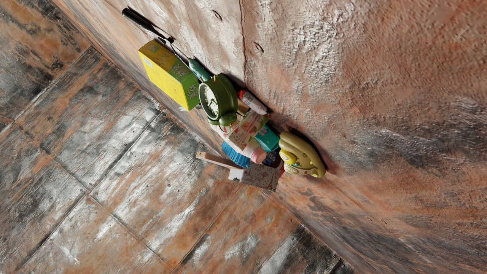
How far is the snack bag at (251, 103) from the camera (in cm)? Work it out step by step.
Opposite edges: (238, 91), (269, 116)
Actual size across the view ≈ 9.8 cm
Size in pixels = √((269 - 238)² + (116 - 91)²) = 40 px
Focal length ≈ 350 px
Distance = focal length × actual size / size in pixels = 350 × 9.8 / 40 = 85.8 cm
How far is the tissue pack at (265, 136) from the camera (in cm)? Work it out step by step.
Opposite edges: (259, 130), (277, 148)
Actual size across the view ≈ 7.4 cm
Size in pixels = √((277 - 259)² + (148 - 130)²) = 25 px
Distance = focal length × actual size / size in pixels = 350 × 7.4 / 25 = 103.6 cm
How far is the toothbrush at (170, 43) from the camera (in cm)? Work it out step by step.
Opposite edges: (157, 37), (202, 81)
Actual size across the view ≈ 18.4 cm
Size in pixels = √((202 - 157)² + (81 - 37)²) = 63 px
Distance = focal length × actual size / size in pixels = 350 × 18.4 / 63 = 102.2 cm
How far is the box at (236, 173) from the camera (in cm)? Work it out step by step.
Opposite edges: (195, 157), (282, 164)
Actual size across the view ≈ 29.0 cm
Size in pixels = √((282 - 195)² + (164 - 157)²) = 87 px
Distance = focal length × actual size / size in pixels = 350 × 29.0 / 87 = 116.7 cm
